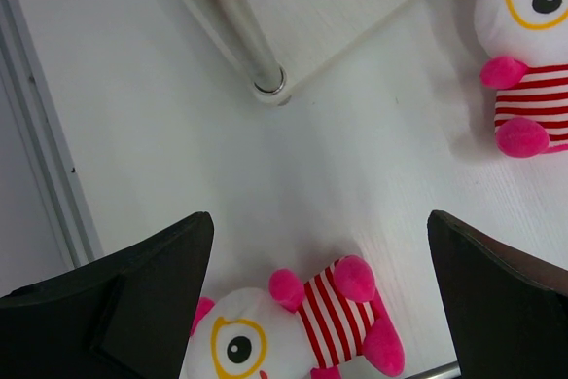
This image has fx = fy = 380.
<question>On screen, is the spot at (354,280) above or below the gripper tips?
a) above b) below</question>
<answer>b)</answer>
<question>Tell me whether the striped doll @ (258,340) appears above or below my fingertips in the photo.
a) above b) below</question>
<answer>b)</answer>
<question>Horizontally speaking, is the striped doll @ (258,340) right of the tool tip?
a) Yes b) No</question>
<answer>b)</answer>
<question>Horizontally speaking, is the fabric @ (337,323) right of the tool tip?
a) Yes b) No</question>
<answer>a)</answer>
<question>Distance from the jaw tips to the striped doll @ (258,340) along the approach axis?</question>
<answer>1.4 cm</answer>
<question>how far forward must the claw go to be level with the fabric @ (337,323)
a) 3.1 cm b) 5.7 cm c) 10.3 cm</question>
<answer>a)</answer>
